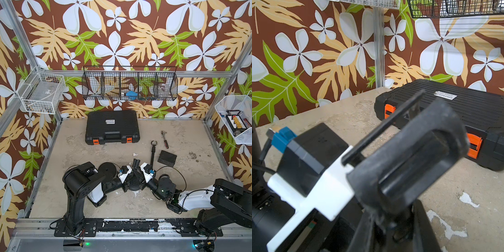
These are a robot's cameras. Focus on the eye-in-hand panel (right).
Seen from the wrist camera, the blue plug at pixel column 282, row 136 sits off the gripper axis vertically, at 1.5 inches up.
The blue plug at pixel column 282, row 136 has a depth from the camera of 3.9 inches.
The side-to-side move that centers the gripper on the blue plug at pixel column 282, row 136 is 2.7 inches left.
Right now, the black case at pixel column 468, row 109 is 14.4 inches from the gripper tips.
